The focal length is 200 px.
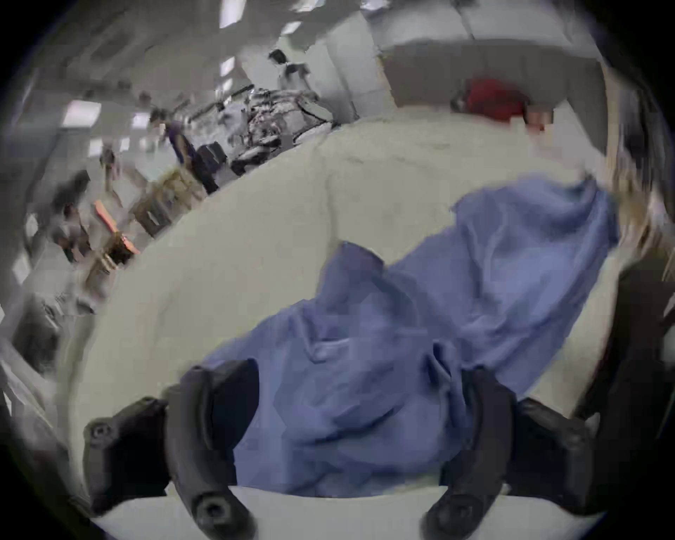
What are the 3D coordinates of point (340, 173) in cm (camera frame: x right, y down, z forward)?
(0.5, -16.7, 32.0)

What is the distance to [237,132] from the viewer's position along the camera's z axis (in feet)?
8.69

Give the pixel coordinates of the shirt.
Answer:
[475,292]

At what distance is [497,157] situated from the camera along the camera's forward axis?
237 millimetres

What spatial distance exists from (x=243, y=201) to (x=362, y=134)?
0.39 m

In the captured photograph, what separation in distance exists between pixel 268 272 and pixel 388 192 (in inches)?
6.88

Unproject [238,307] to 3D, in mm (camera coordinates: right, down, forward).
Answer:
(-97, 35, 178)

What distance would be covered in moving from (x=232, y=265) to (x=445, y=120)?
0.68 meters

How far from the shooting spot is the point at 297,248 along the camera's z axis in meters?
0.21

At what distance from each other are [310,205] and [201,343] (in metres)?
0.22

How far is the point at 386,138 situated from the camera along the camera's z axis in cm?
41.2

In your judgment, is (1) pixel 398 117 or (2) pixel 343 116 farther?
(2) pixel 343 116

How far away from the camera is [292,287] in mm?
174

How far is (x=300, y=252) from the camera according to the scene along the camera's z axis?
0.20 meters

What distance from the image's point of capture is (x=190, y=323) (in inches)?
7.23

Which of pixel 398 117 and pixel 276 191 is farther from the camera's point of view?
pixel 398 117

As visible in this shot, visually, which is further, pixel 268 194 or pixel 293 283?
pixel 268 194

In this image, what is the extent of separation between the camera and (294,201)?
0.30 meters
